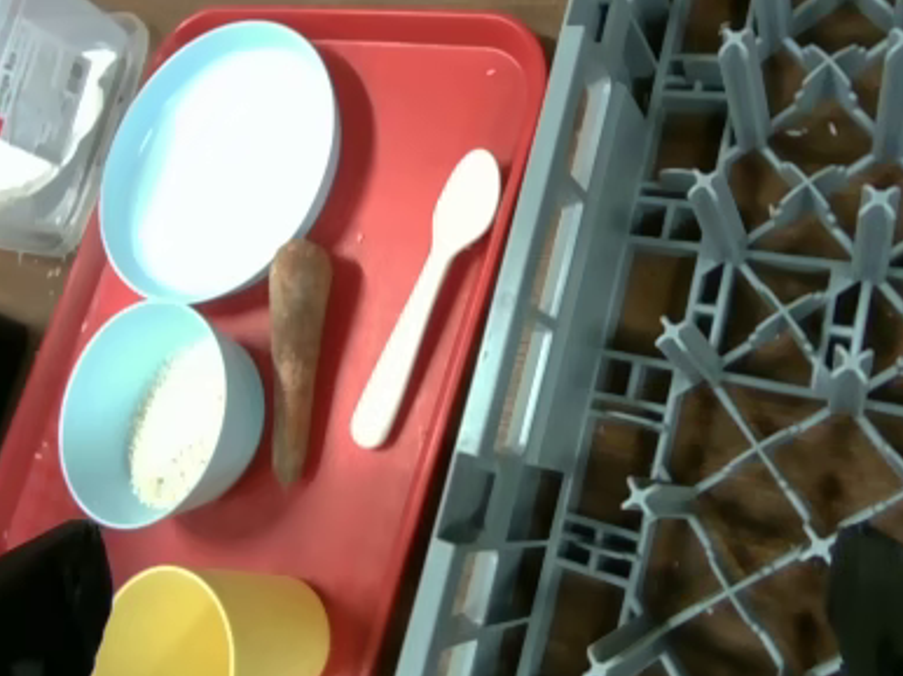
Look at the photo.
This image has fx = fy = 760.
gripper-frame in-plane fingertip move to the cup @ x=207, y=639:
12.4 cm left, then 23.0 cm down
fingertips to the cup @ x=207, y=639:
31.8 cm
